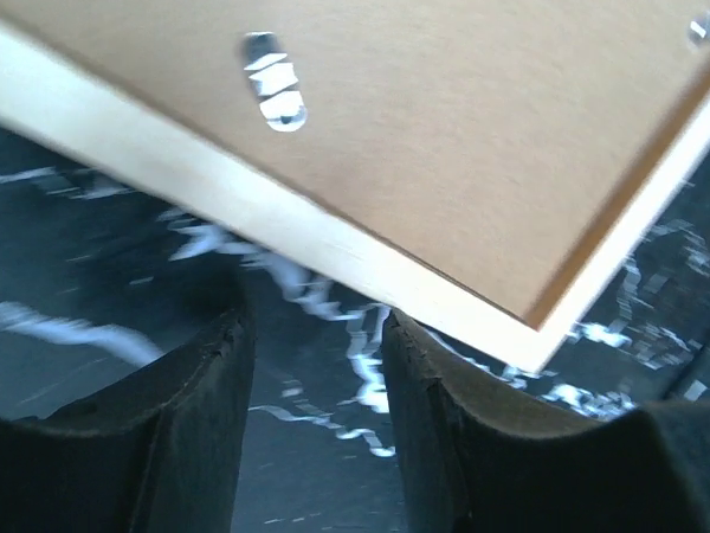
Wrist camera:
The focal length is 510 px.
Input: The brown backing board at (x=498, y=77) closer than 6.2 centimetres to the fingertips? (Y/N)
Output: N
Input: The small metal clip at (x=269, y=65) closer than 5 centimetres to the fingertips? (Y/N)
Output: N
